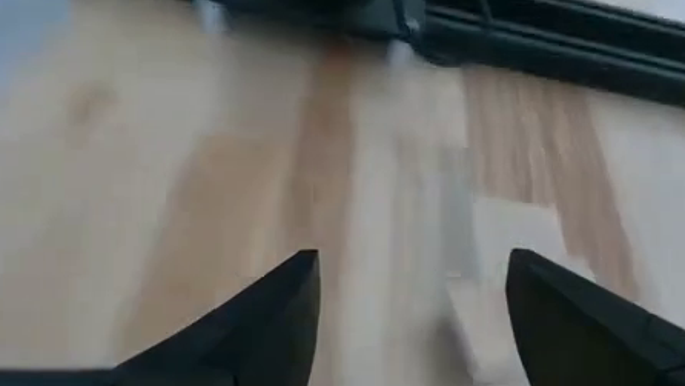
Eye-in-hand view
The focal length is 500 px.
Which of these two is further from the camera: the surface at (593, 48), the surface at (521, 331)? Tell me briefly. The surface at (593, 48), it's more distant.
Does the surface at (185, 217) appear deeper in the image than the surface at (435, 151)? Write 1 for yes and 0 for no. 0
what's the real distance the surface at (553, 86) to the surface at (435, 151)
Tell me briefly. Estimated: 11.0 centimeters.
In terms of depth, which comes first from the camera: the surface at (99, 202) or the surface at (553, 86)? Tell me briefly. That would be the surface at (99, 202).
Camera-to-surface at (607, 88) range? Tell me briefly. 31.1 centimeters from the camera.
